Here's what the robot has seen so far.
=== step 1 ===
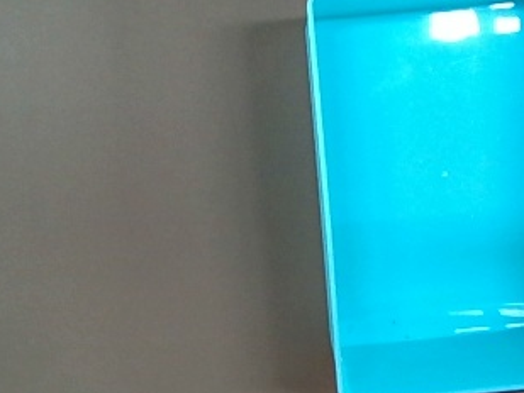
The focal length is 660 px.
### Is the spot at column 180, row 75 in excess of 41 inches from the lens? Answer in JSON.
{"answer": false}

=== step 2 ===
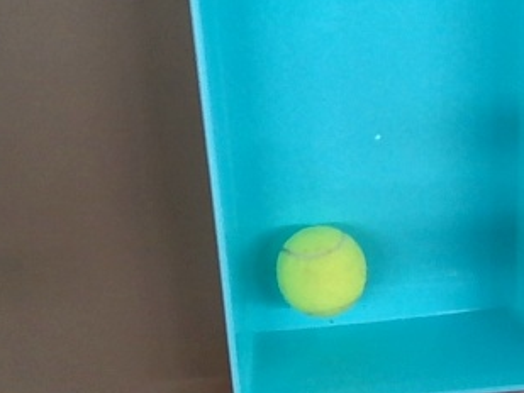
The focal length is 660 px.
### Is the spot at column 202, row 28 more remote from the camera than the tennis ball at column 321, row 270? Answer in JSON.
{"answer": false}

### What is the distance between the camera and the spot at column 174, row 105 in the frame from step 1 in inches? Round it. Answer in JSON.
{"answer_in": 23}

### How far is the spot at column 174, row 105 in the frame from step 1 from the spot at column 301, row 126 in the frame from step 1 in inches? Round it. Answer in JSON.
{"answer_in": 4}

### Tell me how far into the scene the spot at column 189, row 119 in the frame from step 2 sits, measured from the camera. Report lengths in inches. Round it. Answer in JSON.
{"answer_in": 19}

